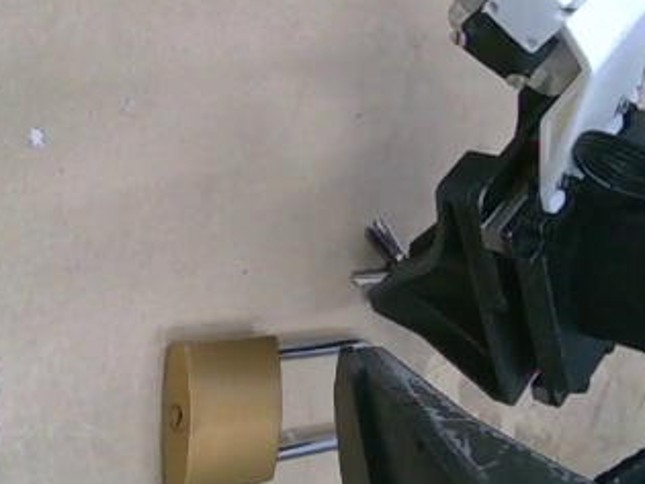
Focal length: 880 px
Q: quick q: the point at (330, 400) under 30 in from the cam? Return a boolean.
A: true
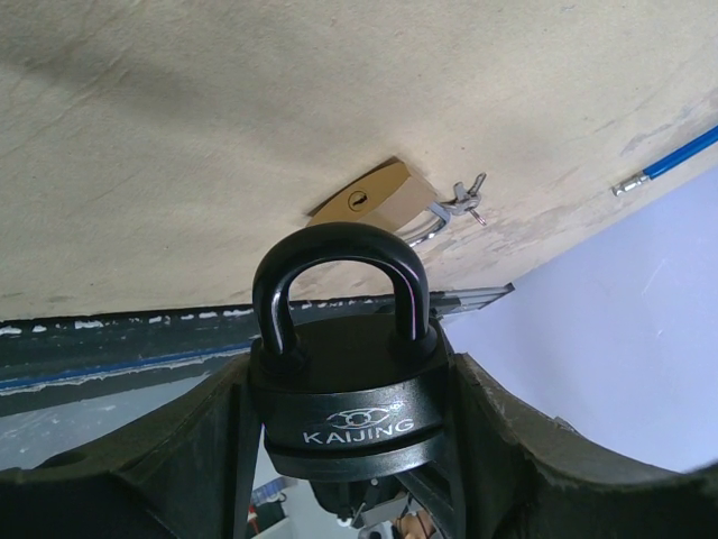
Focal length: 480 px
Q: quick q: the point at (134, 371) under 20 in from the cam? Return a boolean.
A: true
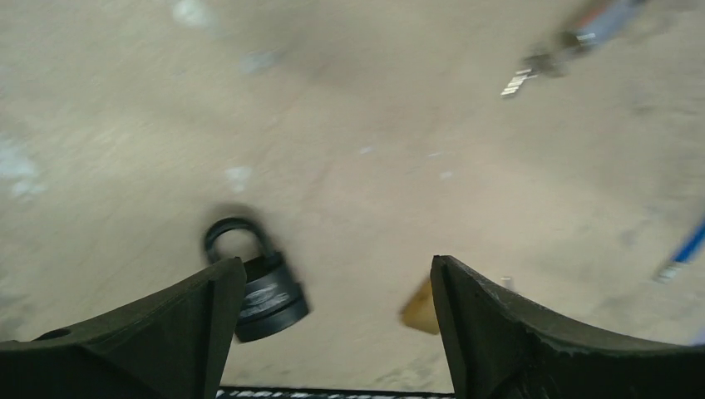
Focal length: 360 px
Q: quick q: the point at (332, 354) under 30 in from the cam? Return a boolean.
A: true
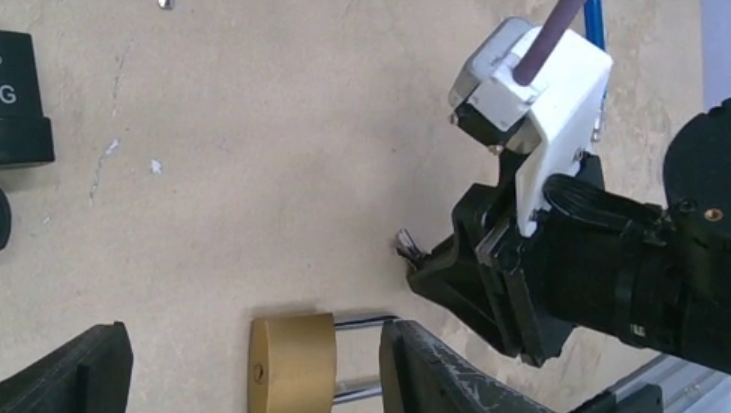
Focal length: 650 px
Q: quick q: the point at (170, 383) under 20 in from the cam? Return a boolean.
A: true
